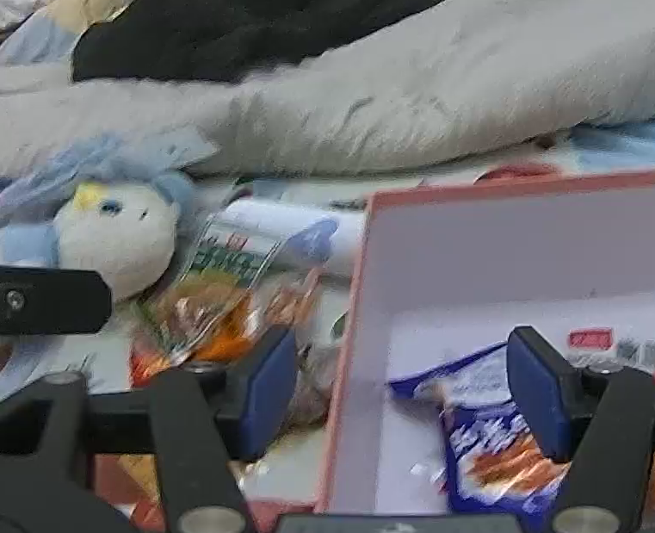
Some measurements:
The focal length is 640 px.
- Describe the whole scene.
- A black gripper with blue pads reaches in from the bottom of the view, over a cluttered surface. On the right is an open box with a pink rim and a blue packet inside, and on the left are a white and blue plush toy and several shiny packets. Rumpled pale fabric and a dark cloth lie across the back.
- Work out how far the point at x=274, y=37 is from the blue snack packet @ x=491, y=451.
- 62.6 cm.
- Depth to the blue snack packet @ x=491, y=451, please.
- 36.1 cm.
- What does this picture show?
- A robot gripper is held over a pink-edged open box with a snack packet in it, next to a plush toy and some other packets.
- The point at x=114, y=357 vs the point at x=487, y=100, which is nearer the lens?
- The point at x=114, y=357.
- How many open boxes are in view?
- There is one open box.
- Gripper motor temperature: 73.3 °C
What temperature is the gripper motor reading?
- 73.3 °C
